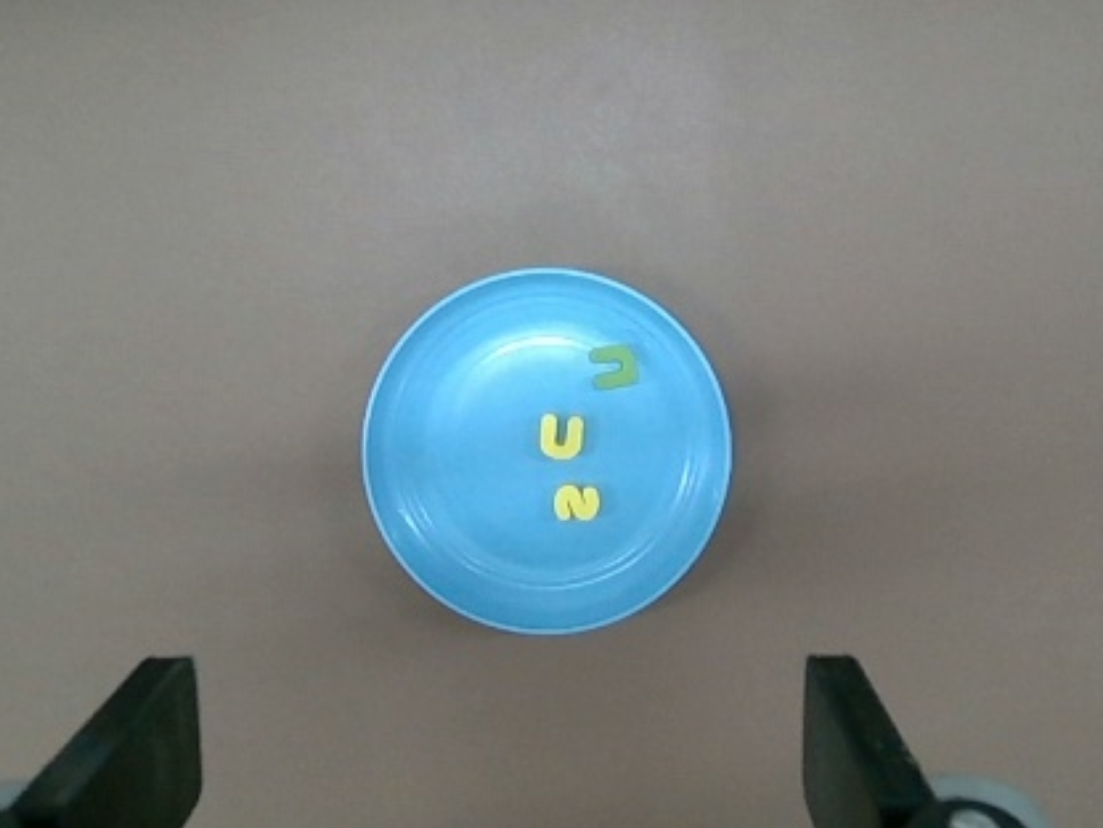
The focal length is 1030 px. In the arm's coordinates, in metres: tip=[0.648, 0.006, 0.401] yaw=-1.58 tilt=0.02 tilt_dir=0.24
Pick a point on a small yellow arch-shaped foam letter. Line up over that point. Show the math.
Small yellow arch-shaped foam letter: at (558, 449)
Where the gripper would land: (557, 354)
Error right in the picture ≈ -0.001 m
Error up in the picture ≈ -0.052 m
Picture right, in the arm's axes = (cos(yaw), sin(yaw)) = (cos(-1.58), sin(-1.58)) = (-0.009, -1.000)
Picture up, in the arm's axes = (-sin(yaw), cos(yaw)) = (1.000, -0.009)
Move = error right * picture right + error up * picture up = -0.001 * (-0.009, -1.000) + (-0.052) * (1.000, -0.009) = (-0.052, 0.001) m
New position = tip + move = (0.648, 0.006) + (-0.052, 0.001) = (0.596, 0.007) m
Distance to move = sqrt((-0.052)^2 + 0.001^2) = 0.052 m
Lined up already (within 0.02 m)? 0.052 >= 0.02, so no
